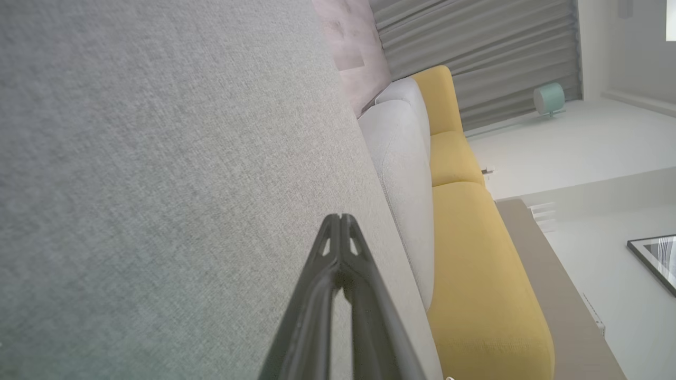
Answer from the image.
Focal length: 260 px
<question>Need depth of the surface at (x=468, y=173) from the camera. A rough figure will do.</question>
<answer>6 ft</answer>
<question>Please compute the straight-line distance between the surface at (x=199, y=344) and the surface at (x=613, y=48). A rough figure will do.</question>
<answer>14 ft</answer>
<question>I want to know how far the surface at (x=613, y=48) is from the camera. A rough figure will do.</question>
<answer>9 ft</answer>
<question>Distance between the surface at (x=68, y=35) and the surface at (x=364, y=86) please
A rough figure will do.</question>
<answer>7 ft</answer>
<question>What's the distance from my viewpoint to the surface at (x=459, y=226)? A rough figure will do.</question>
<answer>4 ft</answer>
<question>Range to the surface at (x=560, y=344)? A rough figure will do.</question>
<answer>3 ft</answer>
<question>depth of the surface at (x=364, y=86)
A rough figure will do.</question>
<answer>7 ft</answer>
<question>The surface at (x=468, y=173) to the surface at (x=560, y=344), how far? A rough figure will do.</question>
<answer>3 ft</answer>
